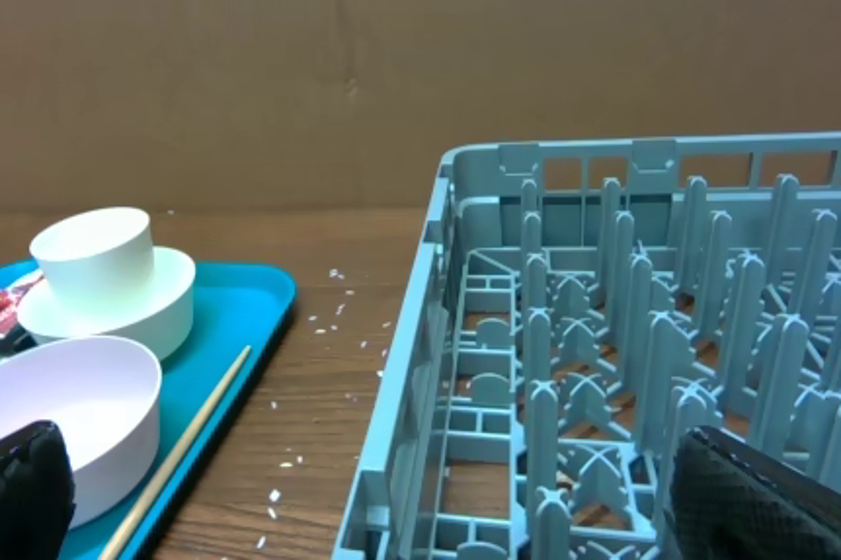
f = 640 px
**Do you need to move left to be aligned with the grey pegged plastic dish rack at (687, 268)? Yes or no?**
no

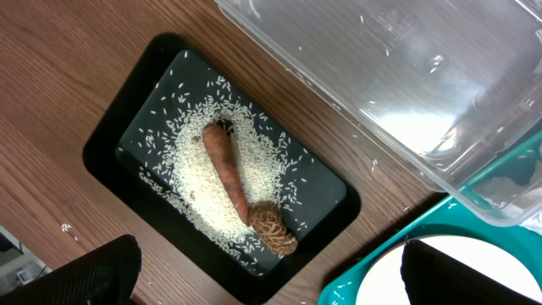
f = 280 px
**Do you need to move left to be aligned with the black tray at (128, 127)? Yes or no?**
yes

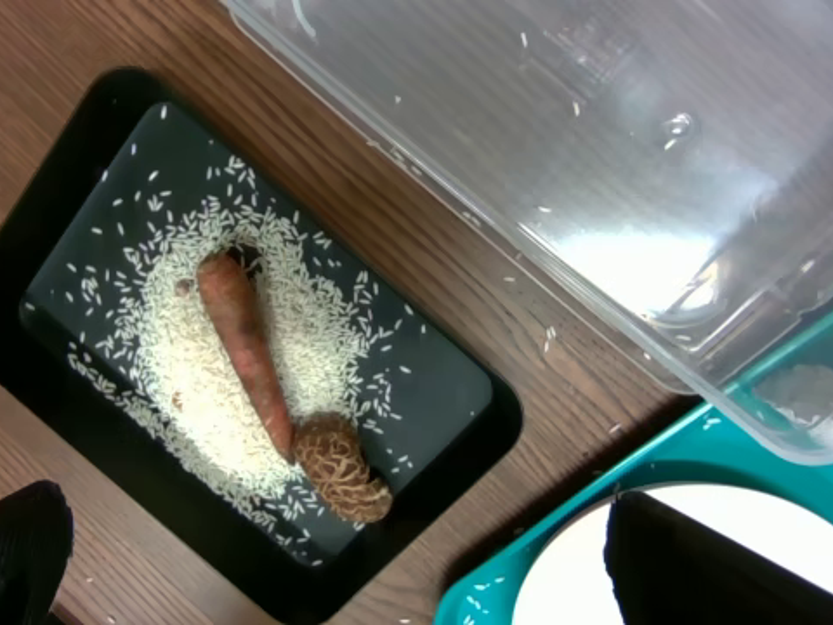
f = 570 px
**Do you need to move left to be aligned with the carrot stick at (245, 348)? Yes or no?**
yes

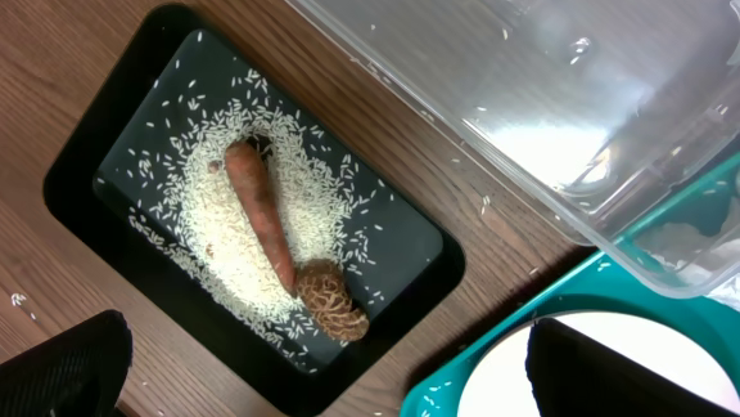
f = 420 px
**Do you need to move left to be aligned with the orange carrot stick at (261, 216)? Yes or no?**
yes

